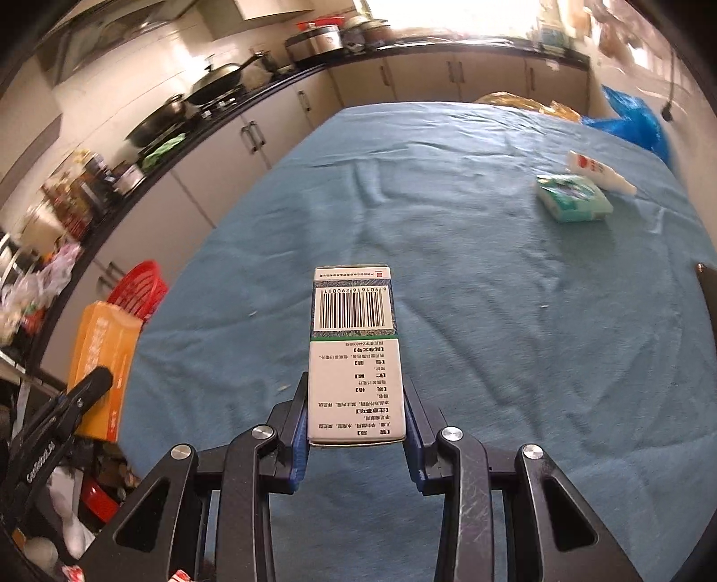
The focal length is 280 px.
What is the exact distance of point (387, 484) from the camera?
129 mm

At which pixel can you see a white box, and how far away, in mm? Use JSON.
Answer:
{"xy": [353, 353], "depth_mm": 102}

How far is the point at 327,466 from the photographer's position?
143mm

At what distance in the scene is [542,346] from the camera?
0.477 ft

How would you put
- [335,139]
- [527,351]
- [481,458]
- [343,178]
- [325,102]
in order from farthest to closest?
[325,102] → [335,139] → [343,178] → [527,351] → [481,458]

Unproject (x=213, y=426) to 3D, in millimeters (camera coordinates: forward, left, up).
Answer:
(174, 105, -89)

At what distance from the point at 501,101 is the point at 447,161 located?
0.71 metres

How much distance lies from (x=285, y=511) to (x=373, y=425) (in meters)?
0.11

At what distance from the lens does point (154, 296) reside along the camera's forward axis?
0.29 meters

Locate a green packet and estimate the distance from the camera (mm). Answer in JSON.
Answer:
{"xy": [574, 197], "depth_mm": 175}

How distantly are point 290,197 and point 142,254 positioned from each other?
71.2cm

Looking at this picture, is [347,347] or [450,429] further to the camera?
[347,347]

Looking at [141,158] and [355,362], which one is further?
[141,158]

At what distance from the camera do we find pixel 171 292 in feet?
0.92

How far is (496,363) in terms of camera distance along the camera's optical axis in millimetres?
150

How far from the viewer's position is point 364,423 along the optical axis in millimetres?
88

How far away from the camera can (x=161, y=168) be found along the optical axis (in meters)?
0.65

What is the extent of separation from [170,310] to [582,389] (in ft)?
1.25

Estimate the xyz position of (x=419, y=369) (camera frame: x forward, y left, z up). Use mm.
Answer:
(162, -41, -37)
